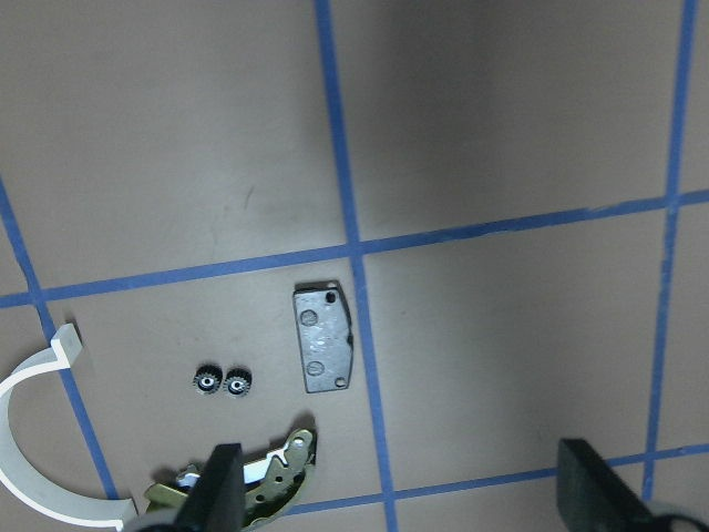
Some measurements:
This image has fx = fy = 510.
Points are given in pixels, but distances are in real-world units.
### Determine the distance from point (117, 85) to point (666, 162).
38.8 cm

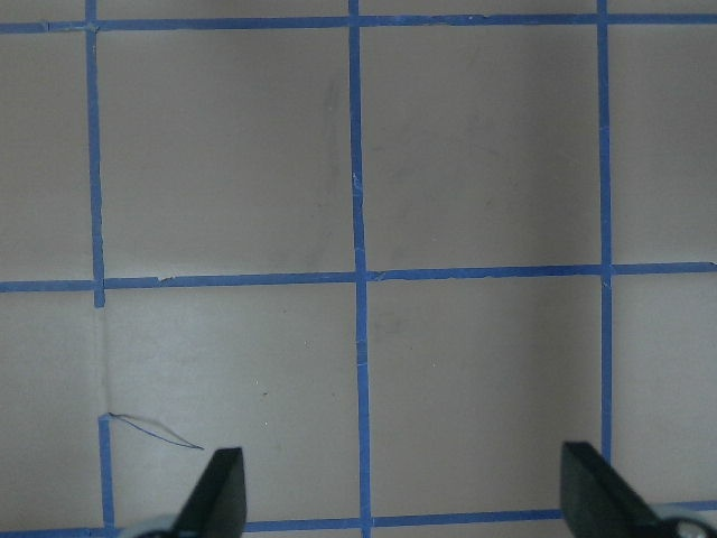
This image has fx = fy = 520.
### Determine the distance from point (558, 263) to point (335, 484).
30.4 cm

